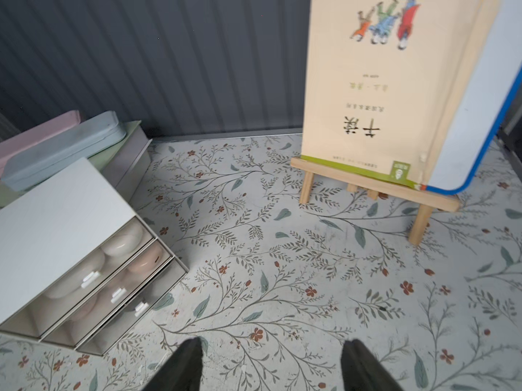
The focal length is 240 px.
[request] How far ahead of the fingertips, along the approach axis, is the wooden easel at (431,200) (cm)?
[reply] 20.8 centimetres along the approach axis.
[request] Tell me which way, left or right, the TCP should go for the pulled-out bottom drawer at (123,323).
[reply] Should be left.
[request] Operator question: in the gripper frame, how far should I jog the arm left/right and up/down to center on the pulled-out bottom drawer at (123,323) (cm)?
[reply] The gripper should go 21.9 centimetres left and 20.3 centimetres down.
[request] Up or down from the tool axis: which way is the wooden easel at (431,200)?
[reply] In the gripper's own frame, the vertical direction toward the wooden easel at (431,200) is down.
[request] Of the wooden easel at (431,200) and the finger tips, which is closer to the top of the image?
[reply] The wooden easel at (431,200) is closer to the top edge than the finger tips.
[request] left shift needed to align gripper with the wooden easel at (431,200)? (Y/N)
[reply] N
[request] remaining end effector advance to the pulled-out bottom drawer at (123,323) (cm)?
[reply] 18.4 centimetres forward.
